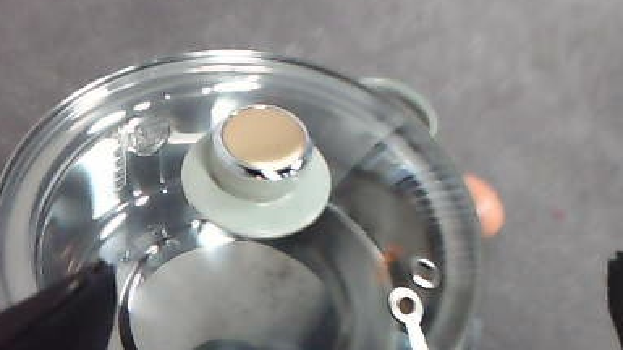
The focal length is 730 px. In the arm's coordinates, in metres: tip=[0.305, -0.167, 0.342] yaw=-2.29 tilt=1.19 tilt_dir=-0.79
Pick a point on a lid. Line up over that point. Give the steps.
Lid: at (237, 230)
Spot straight below the gripper: below the picture
Offset right in the picture ≈ -0.031 m
Offset up in the picture ≈ 0.134 m
Picture right, in the arm's axes = (cos(yaw), sin(yaw)) = (cos(-2.29), sin(-2.29)) = (-0.659, -0.752)
Picture up, in the arm's axes = (-sin(yaw), cos(yaw)) = (0.752, -0.659)
Move = offset right × picture right + offset up × picture up = -0.031 × (-0.659, -0.752) + 0.134 × (0.752, -0.659) = (0.121, -0.065) m
Target = tip + move = (0.305, -0.167) + (0.121, -0.065) = (0.426, -0.232) m
Length of the move = √(0.121² + (-0.065)²) = 0.137 m
Already lined up (within 0.02 m)? 0.137 ≥ 0.02, so no
